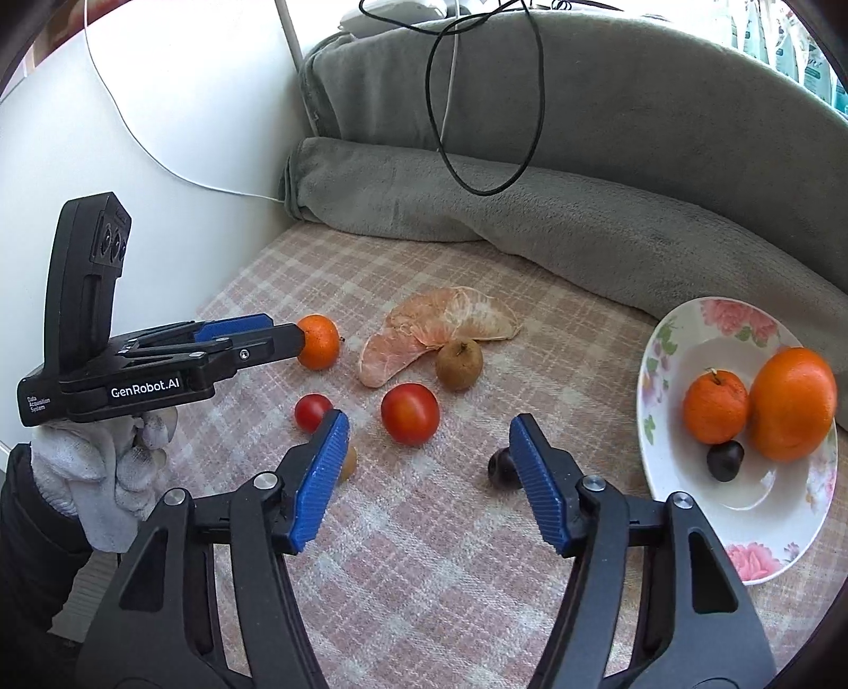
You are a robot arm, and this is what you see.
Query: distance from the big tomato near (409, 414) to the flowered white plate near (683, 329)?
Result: around 16.9 centimeters
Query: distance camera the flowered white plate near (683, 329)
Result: around 15.2 centimeters
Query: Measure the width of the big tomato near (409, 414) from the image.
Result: around 3.1 centimeters
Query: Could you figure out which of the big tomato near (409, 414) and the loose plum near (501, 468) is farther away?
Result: the big tomato
